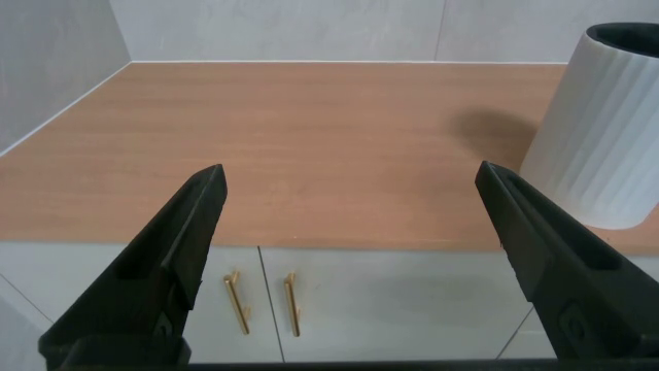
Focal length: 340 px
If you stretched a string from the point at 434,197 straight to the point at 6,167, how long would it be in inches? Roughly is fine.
26in.
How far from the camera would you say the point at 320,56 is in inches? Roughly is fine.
34in.
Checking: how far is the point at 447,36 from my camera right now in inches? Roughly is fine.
32in.
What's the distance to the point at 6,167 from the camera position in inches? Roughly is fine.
20in.
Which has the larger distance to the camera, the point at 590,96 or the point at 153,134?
The point at 153,134.
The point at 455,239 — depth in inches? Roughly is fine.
16in.
